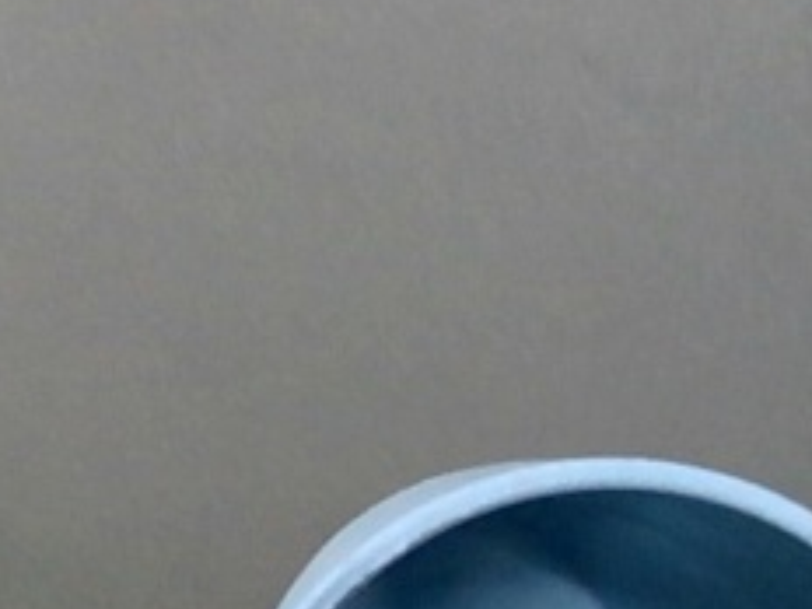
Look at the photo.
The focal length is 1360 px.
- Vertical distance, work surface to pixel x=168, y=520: 0in
